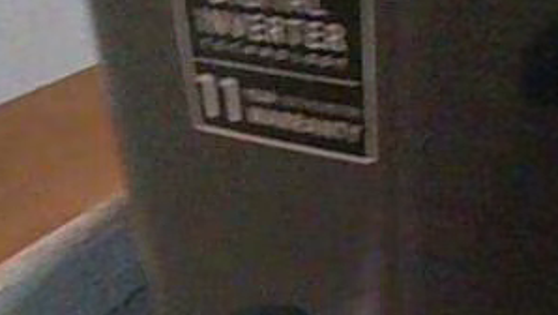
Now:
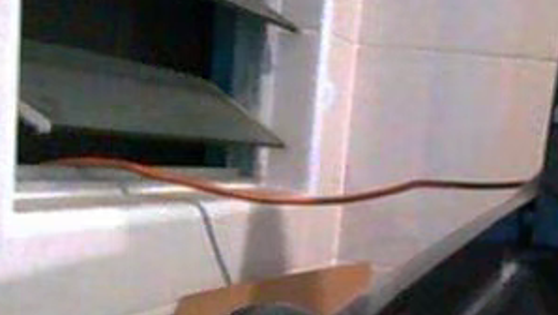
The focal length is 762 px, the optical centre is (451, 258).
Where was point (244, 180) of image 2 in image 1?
out of view
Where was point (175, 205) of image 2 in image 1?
out of view
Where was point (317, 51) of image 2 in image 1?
out of view
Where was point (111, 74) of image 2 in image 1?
out of view
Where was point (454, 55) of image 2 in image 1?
out of view
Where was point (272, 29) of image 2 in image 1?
out of view
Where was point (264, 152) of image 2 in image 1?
out of view
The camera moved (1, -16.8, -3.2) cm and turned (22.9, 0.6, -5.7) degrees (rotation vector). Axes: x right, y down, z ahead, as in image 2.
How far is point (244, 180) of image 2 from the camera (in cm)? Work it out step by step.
In image 1: out of view, so can't triangulate
Estimated depth: about 103.6 cm
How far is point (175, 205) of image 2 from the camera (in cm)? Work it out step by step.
In image 1: out of view, so can't triangulate
Estimated depth: about 75.9 cm
